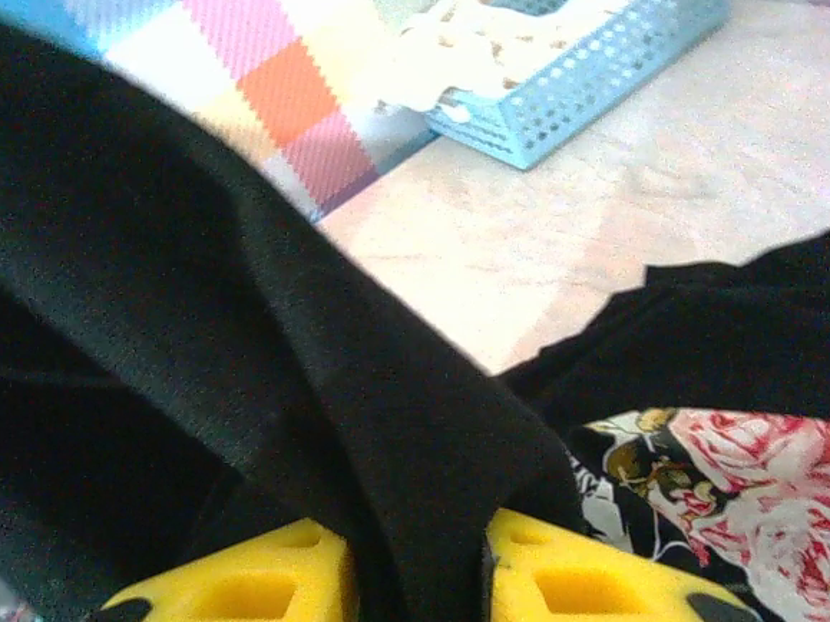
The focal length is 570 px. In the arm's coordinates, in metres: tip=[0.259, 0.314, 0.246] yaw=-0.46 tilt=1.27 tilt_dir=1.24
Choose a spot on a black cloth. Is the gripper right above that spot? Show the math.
Black cloth: at (169, 346)
Going straight down, the gripper lands at: (415, 538)
Gap right in the picture ~ -0.012 m
Gap up in the picture ~ 0.005 m
Picture right, in the arm's axes = (cos(yaw), sin(yaw)) = (cos(-0.46), sin(-0.46)) = (0.896, -0.444)
Picture up, in the arm's axes = (-sin(yaw), cos(yaw)) = (0.444, 0.896)
Move = gap right * picture right + gap up * picture up = -0.012 * (0.896, -0.444) + 0.005 * (0.444, 0.896) = (-0.009, 0.010) m
Goal = tip + move = (0.259, 0.314) + (-0.009, 0.010) = (0.250, 0.324) m
Distance to move = sqrt((-0.009)**2 + 0.010**2) = 0.013 m
Lined up (within 0.02 m)? 0.013 < 0.02, so yes
